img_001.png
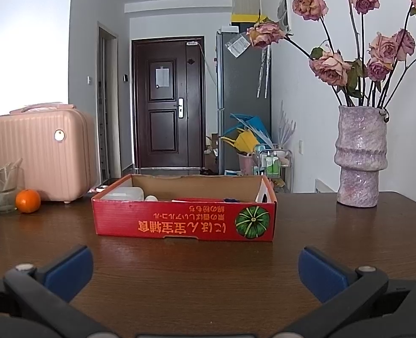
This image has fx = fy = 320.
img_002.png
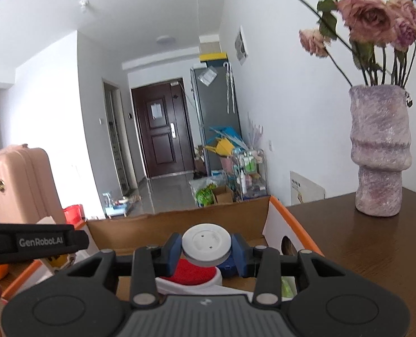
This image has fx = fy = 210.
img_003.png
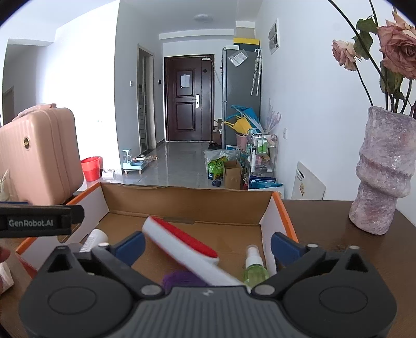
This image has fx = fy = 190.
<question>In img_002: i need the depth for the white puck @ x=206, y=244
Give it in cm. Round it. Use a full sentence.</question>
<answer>The depth of the white puck @ x=206, y=244 is 13cm.</answer>
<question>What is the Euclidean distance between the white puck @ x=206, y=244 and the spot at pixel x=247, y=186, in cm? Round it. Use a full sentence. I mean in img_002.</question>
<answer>Measured in 3D, the distance from the white puck @ x=206, y=244 to the spot at pixel x=247, y=186 is 179cm.</answer>
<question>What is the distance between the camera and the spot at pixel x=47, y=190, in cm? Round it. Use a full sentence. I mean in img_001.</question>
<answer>The distance between the lens and the spot at pixel x=47, y=190 is 72cm.</answer>
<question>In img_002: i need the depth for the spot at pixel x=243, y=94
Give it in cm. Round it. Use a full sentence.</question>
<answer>Looking through the camera, the spot at pixel x=243, y=94 is about 230cm away.</answer>
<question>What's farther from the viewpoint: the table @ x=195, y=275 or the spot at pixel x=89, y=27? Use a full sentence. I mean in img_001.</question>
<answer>Of the table @ x=195, y=275 and the spot at pixel x=89, y=27, the one with the larger depth is the spot at pixel x=89, y=27.</answer>
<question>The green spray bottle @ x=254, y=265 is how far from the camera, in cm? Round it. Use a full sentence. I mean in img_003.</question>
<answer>From the lens, the green spray bottle @ x=254, y=265 is about 21cm away.</answer>
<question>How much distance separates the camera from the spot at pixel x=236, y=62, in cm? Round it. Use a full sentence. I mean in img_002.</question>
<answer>The camera is separated from the spot at pixel x=236, y=62 by 230cm.</answer>
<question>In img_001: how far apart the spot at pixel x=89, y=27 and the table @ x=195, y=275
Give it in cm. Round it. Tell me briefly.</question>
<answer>Straight-line distance, the spot at pixel x=89, y=27 to the table @ x=195, y=275: 353cm.</answer>
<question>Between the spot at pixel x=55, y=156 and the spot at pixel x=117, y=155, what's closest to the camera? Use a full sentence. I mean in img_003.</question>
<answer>Of the spot at pixel x=55, y=156 and the spot at pixel x=117, y=155, the camera is closer to the spot at pixel x=55, y=156.</answer>
